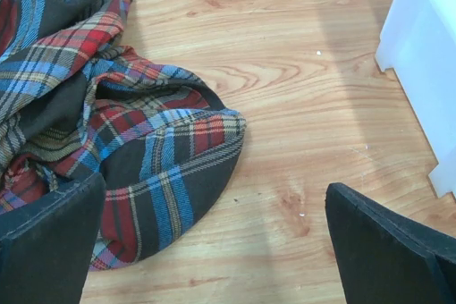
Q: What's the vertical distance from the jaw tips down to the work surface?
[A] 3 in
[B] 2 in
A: [A] 3 in
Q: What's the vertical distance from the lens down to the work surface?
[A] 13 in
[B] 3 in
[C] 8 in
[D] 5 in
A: [C] 8 in
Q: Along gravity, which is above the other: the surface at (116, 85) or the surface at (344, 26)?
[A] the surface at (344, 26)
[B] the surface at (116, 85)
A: [B] the surface at (116, 85)
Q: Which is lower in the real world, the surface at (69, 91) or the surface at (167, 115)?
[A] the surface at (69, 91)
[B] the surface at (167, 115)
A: [B] the surface at (167, 115)
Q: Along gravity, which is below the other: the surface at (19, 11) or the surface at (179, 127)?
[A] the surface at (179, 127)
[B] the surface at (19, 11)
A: [A] the surface at (179, 127)
